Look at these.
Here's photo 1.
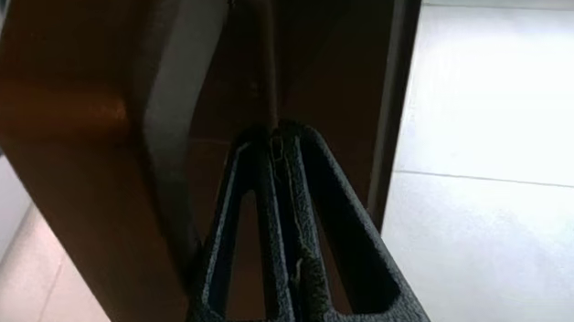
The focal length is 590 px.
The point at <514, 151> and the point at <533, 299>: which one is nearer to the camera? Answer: point at <533, 299>
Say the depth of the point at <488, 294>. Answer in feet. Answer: 3.7
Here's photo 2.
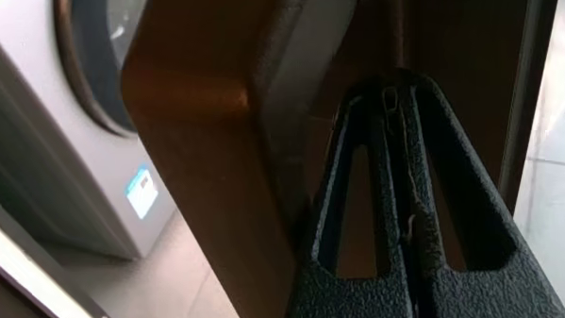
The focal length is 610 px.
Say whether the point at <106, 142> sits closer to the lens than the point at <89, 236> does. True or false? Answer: true
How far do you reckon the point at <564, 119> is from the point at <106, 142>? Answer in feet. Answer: 3.0
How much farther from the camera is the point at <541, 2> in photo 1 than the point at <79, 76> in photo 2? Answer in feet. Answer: 2.2
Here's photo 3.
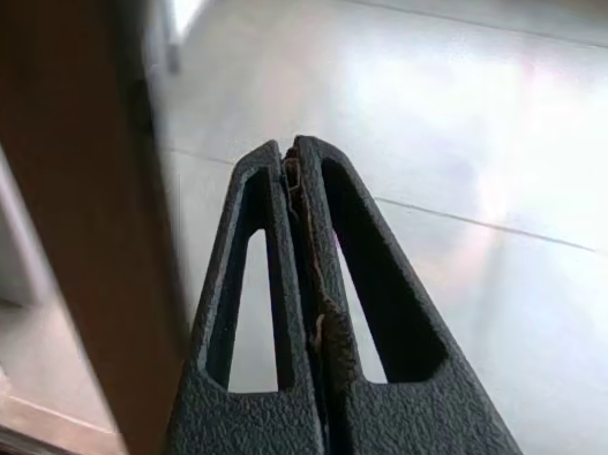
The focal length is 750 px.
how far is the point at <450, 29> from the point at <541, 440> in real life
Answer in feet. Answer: 2.8
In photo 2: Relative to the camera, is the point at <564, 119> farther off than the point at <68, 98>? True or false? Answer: true
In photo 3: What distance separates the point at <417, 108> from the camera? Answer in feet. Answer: 4.8
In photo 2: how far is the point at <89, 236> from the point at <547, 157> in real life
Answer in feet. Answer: 2.9
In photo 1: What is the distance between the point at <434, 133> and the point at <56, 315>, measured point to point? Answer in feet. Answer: 2.9
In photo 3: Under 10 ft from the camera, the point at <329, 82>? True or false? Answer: true
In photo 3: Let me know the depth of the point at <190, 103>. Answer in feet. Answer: 4.9
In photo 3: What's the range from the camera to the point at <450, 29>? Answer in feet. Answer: 5.2
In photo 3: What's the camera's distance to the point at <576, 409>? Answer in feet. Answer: 3.8
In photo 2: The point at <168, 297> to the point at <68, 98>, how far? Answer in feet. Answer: 1.7
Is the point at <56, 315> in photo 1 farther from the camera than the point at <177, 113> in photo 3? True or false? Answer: false
